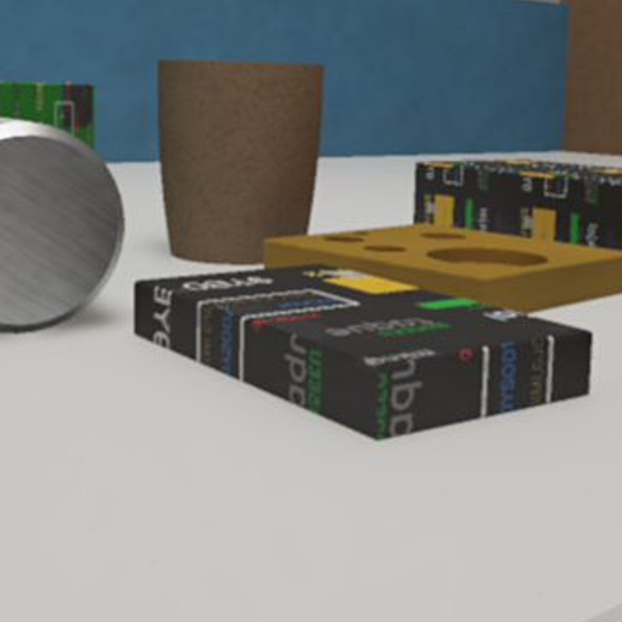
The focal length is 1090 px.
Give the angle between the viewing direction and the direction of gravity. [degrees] 78°.
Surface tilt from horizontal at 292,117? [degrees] 88°.
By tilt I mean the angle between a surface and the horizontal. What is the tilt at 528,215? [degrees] 90°.
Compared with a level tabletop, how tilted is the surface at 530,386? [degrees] 90°.
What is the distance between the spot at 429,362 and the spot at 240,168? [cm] 26.3 cm.
